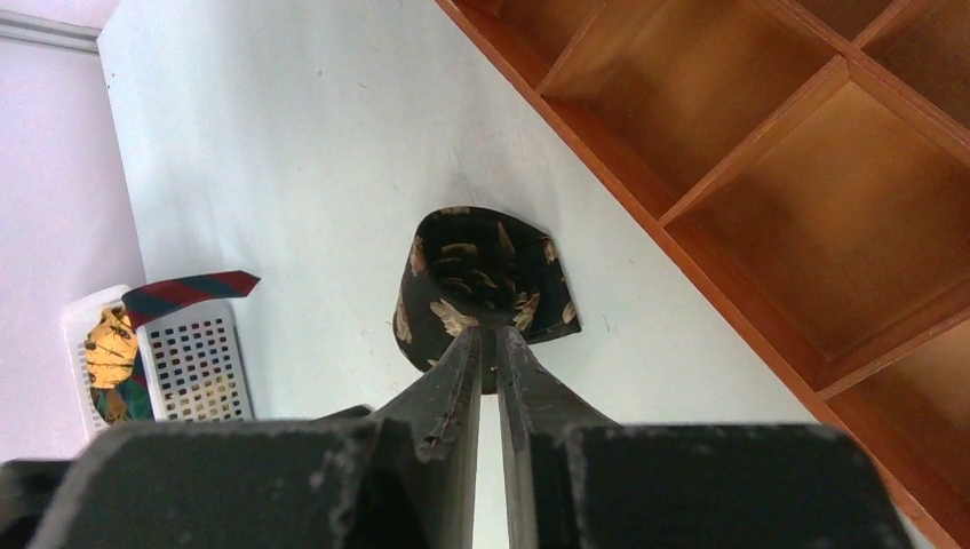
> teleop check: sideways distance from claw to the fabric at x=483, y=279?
That's 0.1 in left.
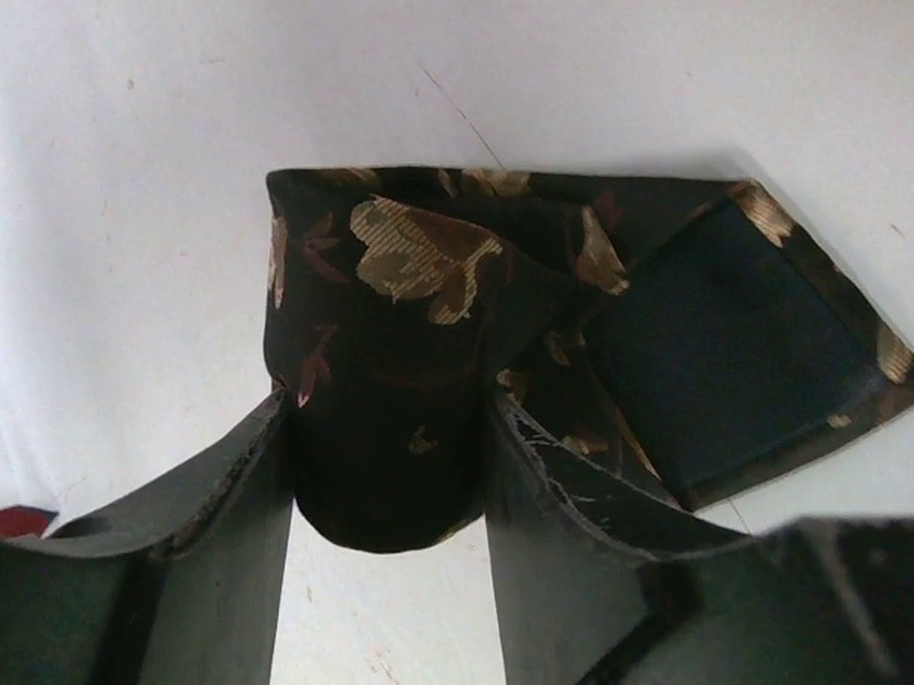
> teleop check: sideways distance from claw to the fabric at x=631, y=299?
That's 2.3 in right.
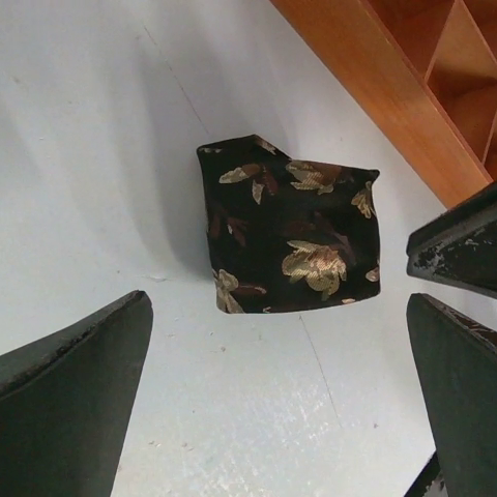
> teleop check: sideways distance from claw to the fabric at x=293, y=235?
That's 0.3 in right.
